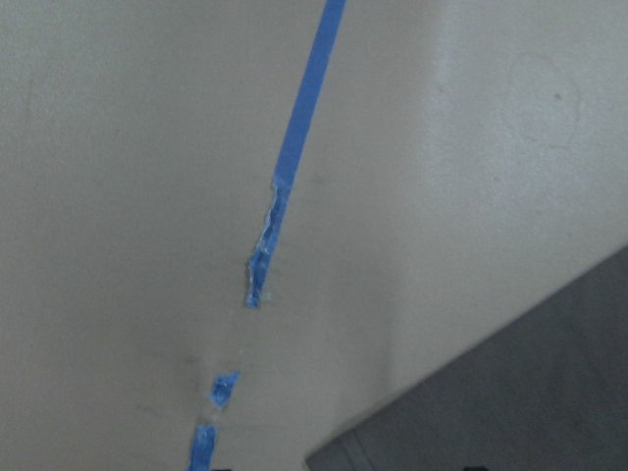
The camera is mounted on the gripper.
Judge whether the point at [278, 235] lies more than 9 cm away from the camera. Yes.
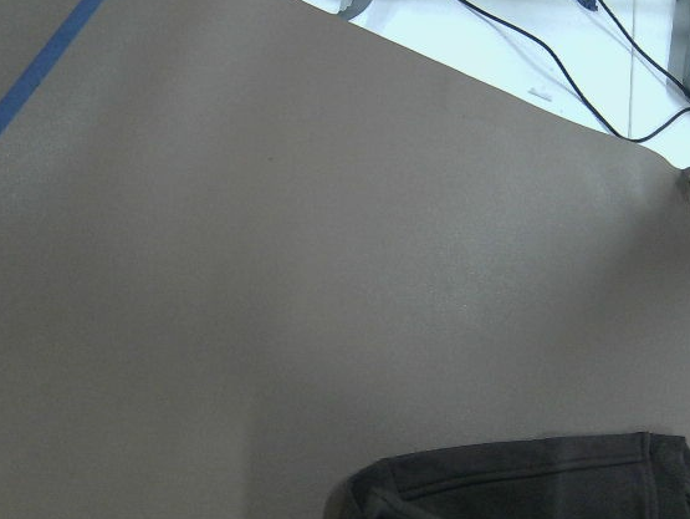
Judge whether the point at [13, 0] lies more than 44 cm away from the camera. No.
